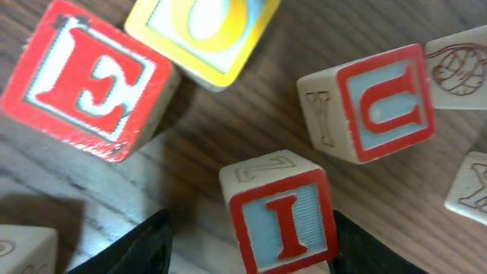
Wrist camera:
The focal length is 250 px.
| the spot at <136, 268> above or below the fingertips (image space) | Below |
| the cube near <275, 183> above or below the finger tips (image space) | Above |
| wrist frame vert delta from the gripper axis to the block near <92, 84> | Up 58 mm |
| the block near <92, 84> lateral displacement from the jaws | Left 36 mm |
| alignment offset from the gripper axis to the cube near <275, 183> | Right 9 mm, up 29 mm |
